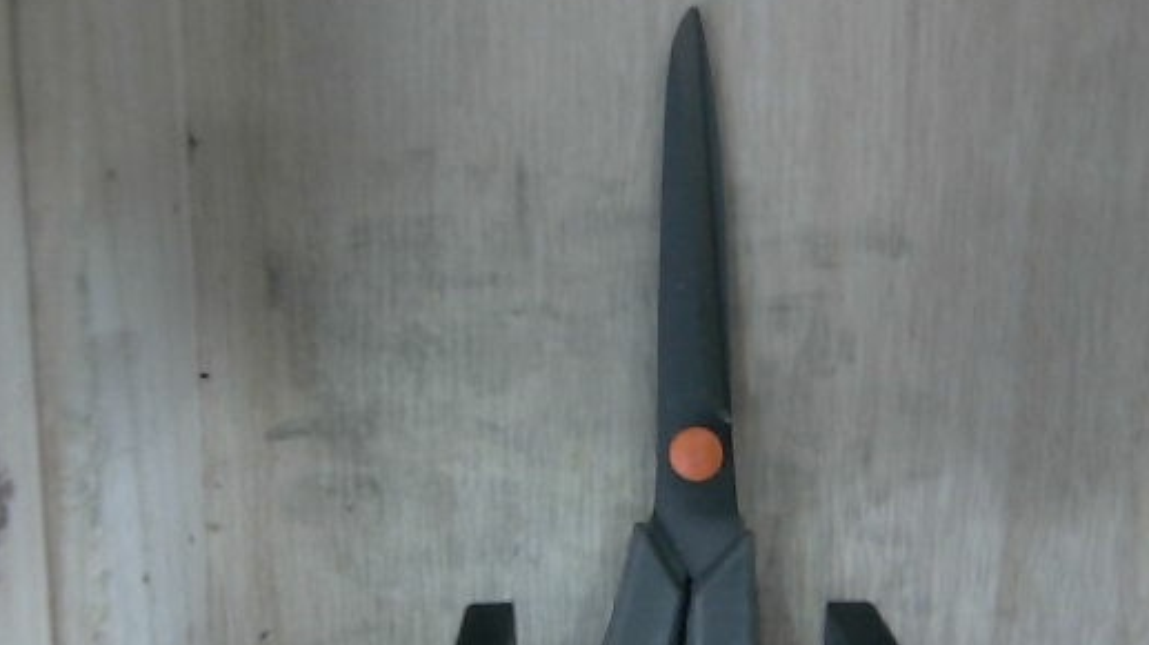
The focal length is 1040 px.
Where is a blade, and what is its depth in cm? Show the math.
Location: (694, 361)
Opposite edges: (696, 12), (696, 568)
Apparent span = 568 − 12 = 556 px
True span ≈ 10.1 cm
Depth = focal length × true span ÷ apparent span = 1040 × 10.1 ÷ 556 = 18.9 cm
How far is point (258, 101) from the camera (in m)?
0.197
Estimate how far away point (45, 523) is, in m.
0.169
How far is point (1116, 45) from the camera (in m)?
0.184
